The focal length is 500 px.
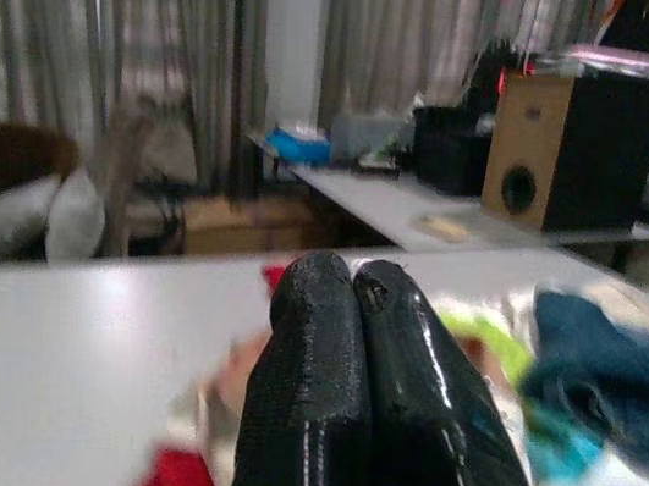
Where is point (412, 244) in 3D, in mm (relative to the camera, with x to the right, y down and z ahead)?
(165, 4, 944)

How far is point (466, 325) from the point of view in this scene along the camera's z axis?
59.0 centimetres

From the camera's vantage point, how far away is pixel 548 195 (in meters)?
1.020

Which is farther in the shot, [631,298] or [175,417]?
[631,298]

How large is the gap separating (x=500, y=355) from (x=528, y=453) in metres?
0.185

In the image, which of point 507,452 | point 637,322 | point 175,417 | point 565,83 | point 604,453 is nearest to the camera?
point 507,452

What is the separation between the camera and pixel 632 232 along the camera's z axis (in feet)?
3.606

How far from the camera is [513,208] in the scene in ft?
3.677

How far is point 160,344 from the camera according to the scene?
0.566m

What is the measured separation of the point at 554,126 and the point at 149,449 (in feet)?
3.114

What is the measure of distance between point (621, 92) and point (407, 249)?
53.3cm

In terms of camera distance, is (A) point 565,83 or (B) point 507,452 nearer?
(B) point 507,452

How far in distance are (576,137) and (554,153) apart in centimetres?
4.9

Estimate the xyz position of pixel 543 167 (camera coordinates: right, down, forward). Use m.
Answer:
(0.454, -0.156, 1.036)

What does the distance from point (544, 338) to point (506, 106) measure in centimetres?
75.8

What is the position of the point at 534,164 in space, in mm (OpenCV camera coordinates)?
(446, -167, 1059)

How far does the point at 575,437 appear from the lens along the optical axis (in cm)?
34.4

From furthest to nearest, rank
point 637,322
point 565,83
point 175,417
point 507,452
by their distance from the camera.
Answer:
point 565,83 > point 637,322 > point 175,417 > point 507,452

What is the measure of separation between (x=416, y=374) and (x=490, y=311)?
2.029ft

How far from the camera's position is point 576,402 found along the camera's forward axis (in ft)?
1.222

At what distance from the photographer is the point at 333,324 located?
69 millimetres

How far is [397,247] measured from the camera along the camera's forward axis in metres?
0.947
